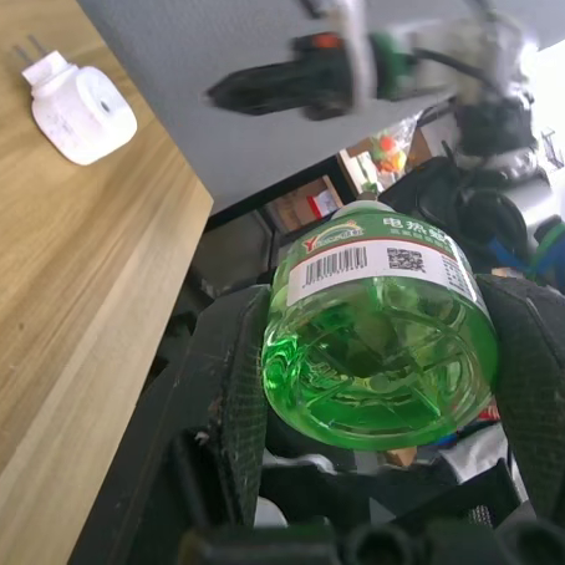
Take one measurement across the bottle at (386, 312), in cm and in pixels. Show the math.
True size ≈ 4.8 cm
Edge pixels: (365, 449), (402, 215)
Size in pixels = √((402 − 365)² + (449 − 215)²) = 237 px
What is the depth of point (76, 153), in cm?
35.9
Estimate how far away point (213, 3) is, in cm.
65.6
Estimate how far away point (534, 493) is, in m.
0.073
